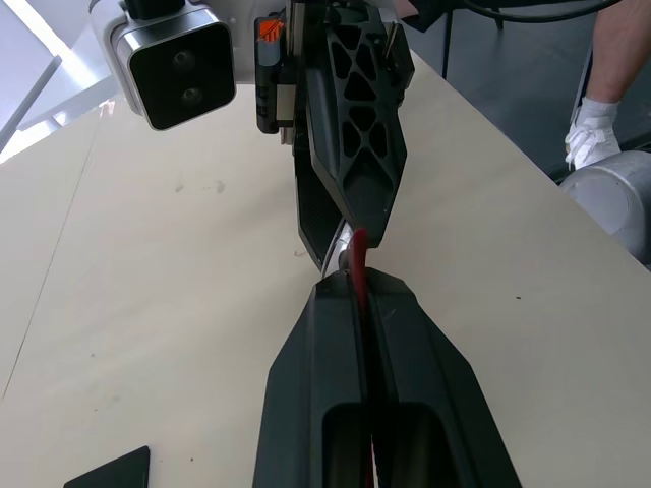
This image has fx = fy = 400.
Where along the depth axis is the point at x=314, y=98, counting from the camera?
I'd say 128 millimetres.
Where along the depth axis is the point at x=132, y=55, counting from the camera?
I'd say 142 millimetres.
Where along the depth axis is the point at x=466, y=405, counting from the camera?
I'd say 62 millimetres.
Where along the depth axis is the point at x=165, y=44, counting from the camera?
I'd say 144 millimetres.
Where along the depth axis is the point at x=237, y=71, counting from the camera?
I'd say 181 millimetres.
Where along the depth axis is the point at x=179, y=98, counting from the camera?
I'd say 162 millimetres.
